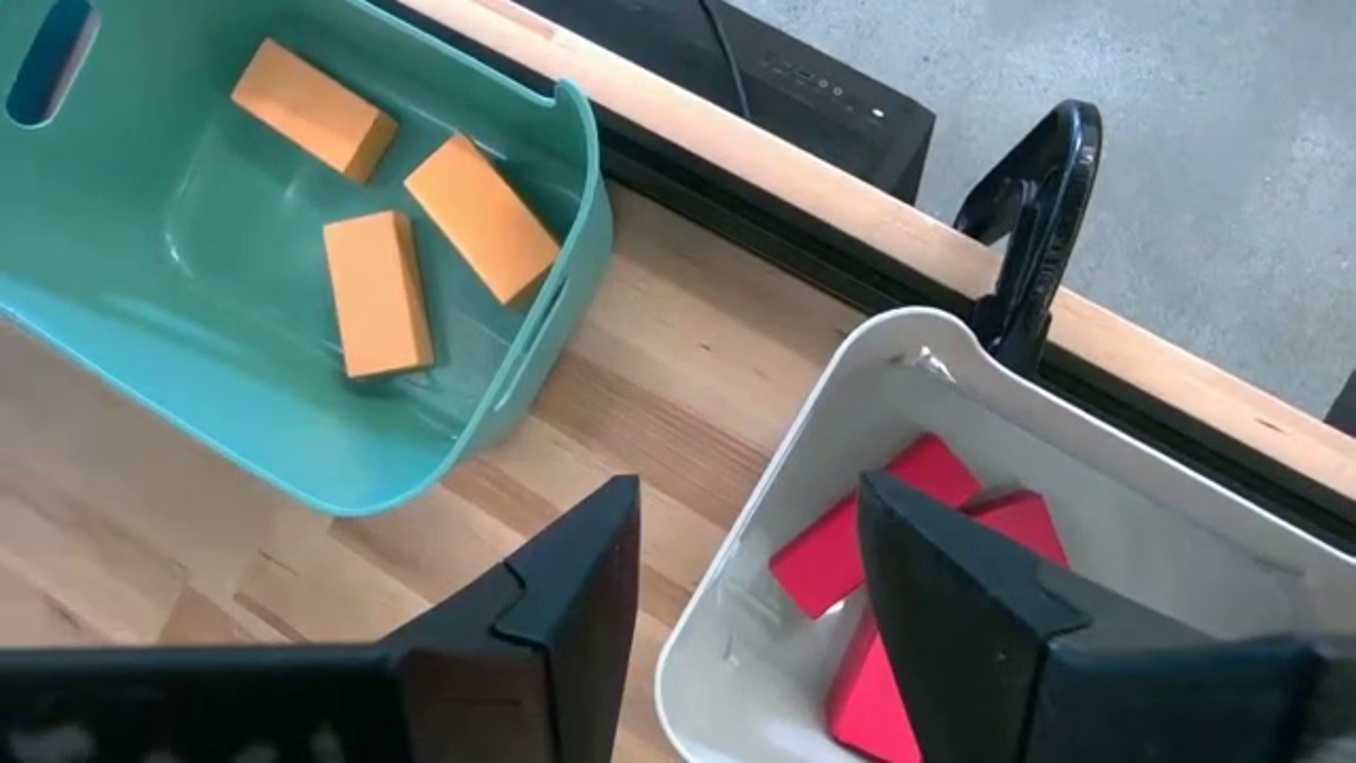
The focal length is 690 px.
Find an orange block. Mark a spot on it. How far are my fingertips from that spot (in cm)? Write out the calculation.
Where the fingertips would meet: pixel (757, 502), depth ≈ 10.9 cm
Orange block: pixel (289, 94), depth ≈ 27.2 cm
Ahead = object depth - fingertip depth = 27.2 - 10.9 = 16.3 cm
Right of the fingertips ≈ -17.1 cm
Down from the fingertips ≈ -13.5 cm
Total distance = sqrt(ahead^2 + right^2 + down^2) = sqrt(16.3^2 + (-17.1)^2 + (-13.5)^2) = 27.2 cm
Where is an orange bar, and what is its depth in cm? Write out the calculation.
Pixel: (473, 204)
Opposite edges: (456, 243), (516, 193)
Apparent span = sqrt((516 - 456)^2 + (243 - 193)^2) = 78 px
Physical span ≈ 2.8 cm
Depth = focal length * physical span / apparent span = 690 * 2.8 / 78 = 24.8 cm
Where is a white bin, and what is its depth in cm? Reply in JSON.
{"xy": [1166, 537], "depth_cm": 24.3}
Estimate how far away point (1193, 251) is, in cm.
102.8
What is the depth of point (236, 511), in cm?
29.2
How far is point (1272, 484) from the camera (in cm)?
22.6
